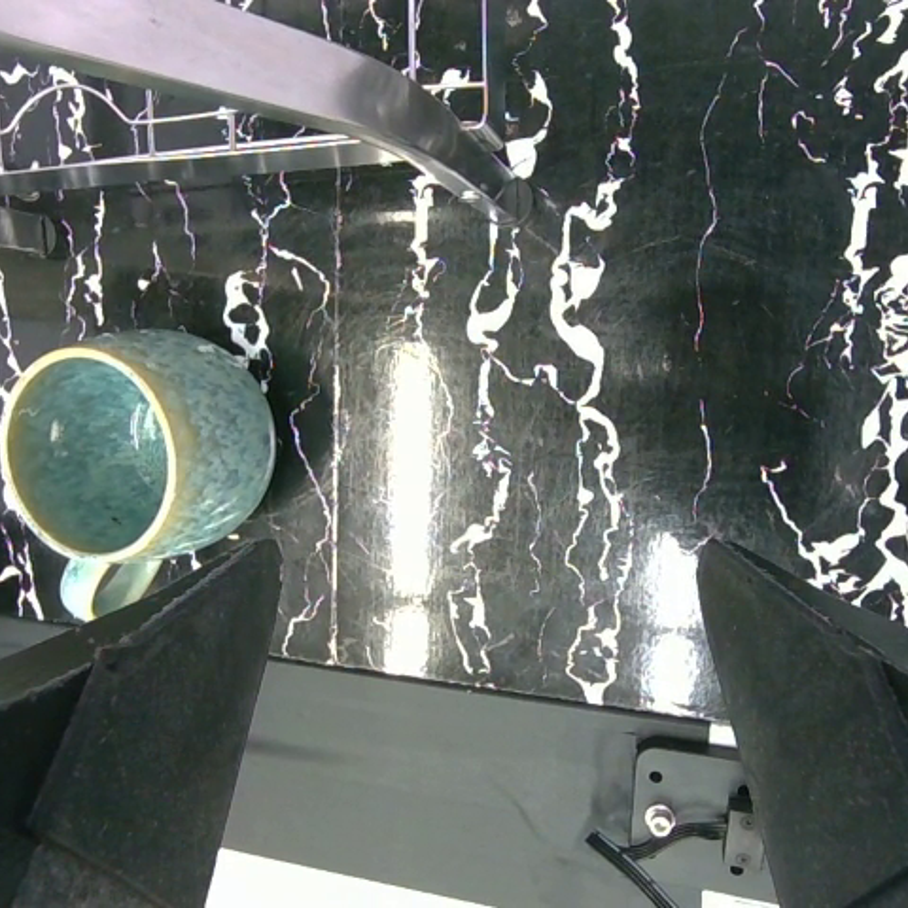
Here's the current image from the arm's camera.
To avoid a collision with the handle located at 91,596, should the gripper sidestep left or right?
right

Should the gripper translate right or left in the image frame to increase separation from the teal mug located at 137,434?
right

Determine whether the handle located at 91,596 is down or up from the teal mug located at 137,434 in the image.
down

